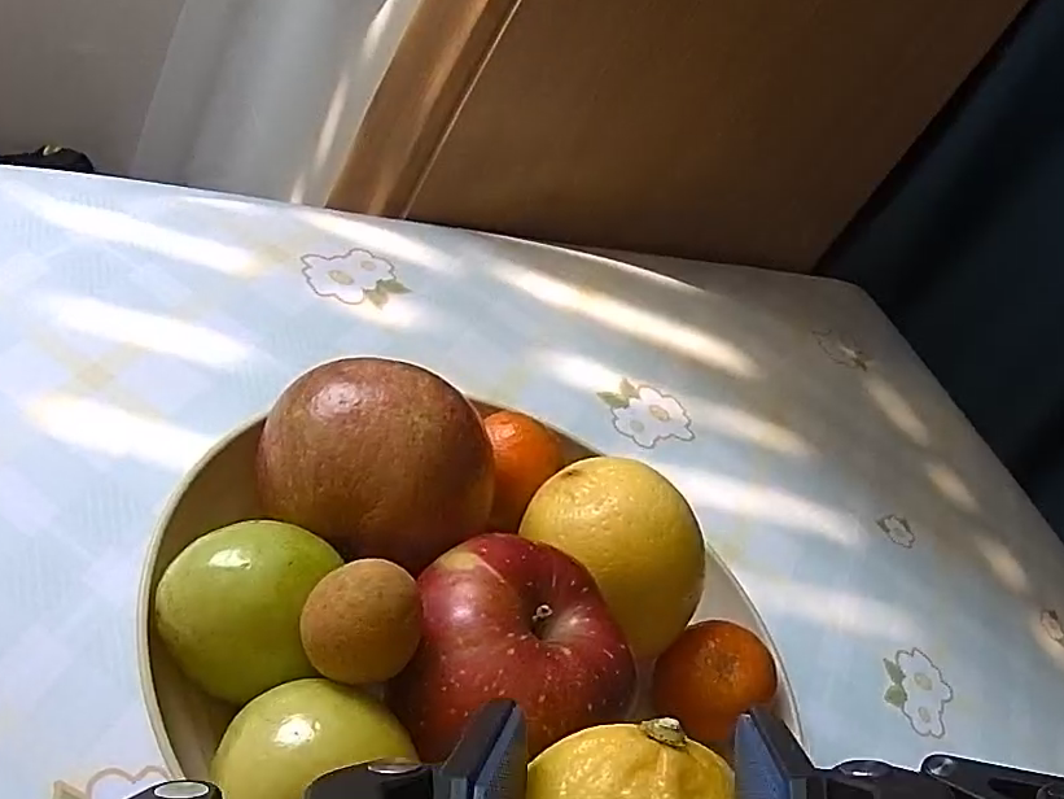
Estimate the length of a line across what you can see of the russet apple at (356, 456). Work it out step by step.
True size ≈ 6.1 cm
Edges: (258, 440), (493, 480)
Size in the image = √((493 - 258)² + (480 - 440)²) = 238 px
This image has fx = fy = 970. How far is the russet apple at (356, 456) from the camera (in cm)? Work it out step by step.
Distance from the camera = focal length × true size / size in the image = 970 × 6.1 / 238 = 24.9 cm
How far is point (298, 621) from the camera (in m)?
0.20
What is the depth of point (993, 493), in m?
0.55
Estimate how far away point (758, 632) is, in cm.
31.2
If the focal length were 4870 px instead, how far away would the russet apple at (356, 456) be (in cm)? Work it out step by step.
Distance from the camera = focal length × true size / size in the image = 4870 × 6.1 / 238 = 124.8 cm
